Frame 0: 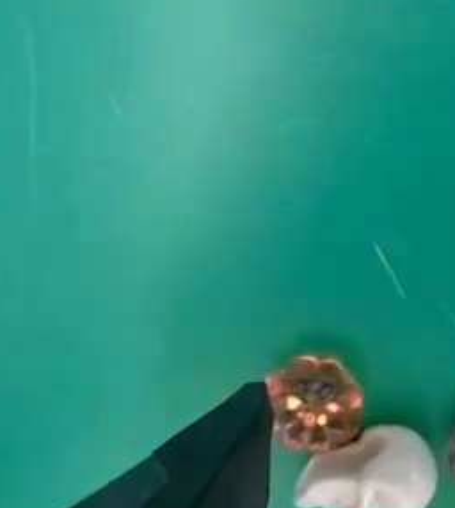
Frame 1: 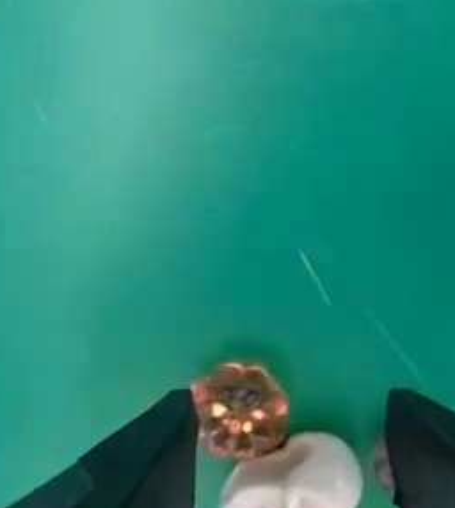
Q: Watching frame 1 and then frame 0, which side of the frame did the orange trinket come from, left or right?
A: Left
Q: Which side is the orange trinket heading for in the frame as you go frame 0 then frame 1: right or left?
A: Left
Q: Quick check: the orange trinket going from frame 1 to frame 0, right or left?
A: Right
